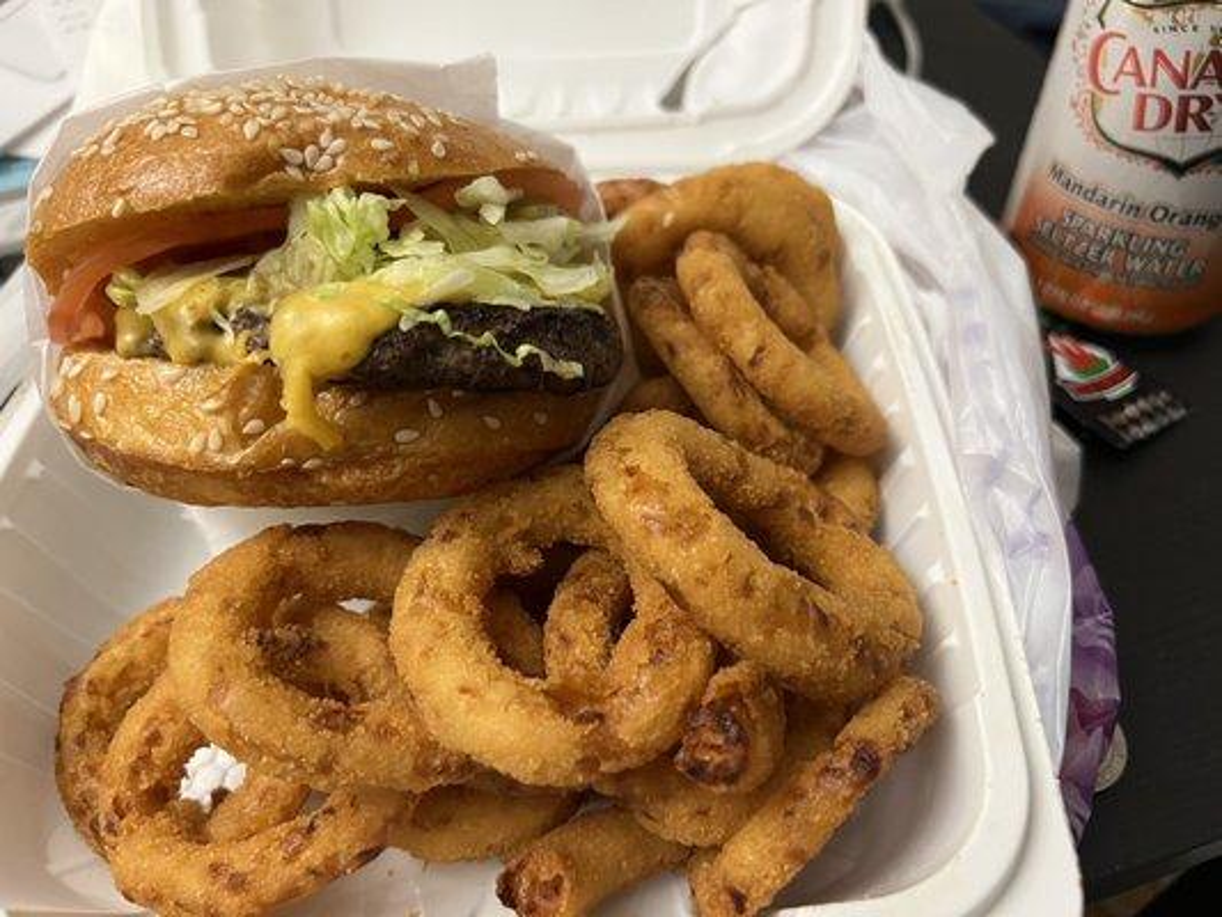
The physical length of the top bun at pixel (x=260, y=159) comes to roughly 10.0cm.
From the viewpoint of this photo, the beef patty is 30.5cm away.
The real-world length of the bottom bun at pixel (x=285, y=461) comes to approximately 10.0cm.
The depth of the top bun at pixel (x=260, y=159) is 31.6cm.
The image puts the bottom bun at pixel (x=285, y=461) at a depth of 31.6cm.
